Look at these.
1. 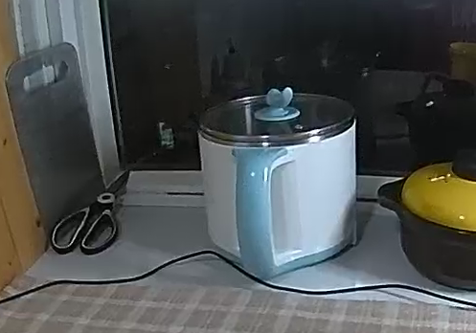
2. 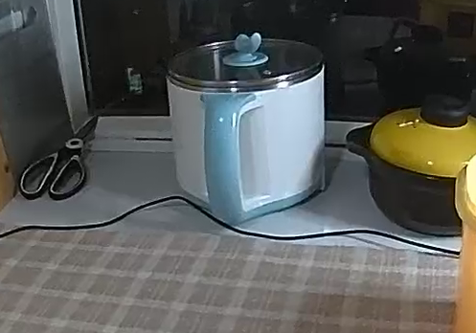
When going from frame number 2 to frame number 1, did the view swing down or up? up
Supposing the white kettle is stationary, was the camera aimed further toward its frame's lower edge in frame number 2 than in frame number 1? yes
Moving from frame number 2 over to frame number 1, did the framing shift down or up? up
